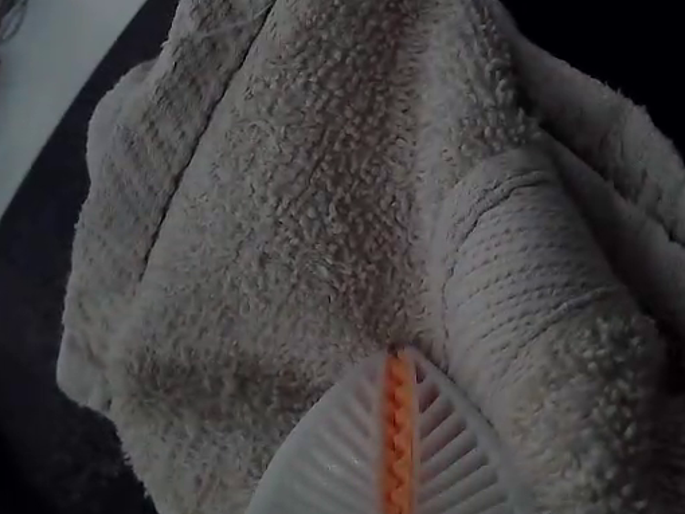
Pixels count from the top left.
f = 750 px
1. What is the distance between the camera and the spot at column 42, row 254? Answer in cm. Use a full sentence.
Measured from the camera, the spot at column 42, row 254 is 30.3 cm away.
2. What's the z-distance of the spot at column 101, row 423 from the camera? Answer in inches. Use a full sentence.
The z-distance from the camera to the spot at column 101, row 423 is 8.3 in.
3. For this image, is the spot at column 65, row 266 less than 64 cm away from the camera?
yes
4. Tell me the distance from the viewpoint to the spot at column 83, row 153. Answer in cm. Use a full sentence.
The estimated depth of the spot at column 83, row 153 from the camera is 31.5 cm.
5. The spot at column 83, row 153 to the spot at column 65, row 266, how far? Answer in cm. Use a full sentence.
The vector from the spot at column 83, row 153 to the spot at column 65, row 266 has a length of 6.4 cm.
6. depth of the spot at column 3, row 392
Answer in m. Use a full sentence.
The range from the camera to the spot at column 3, row 392 is 0.281 m.
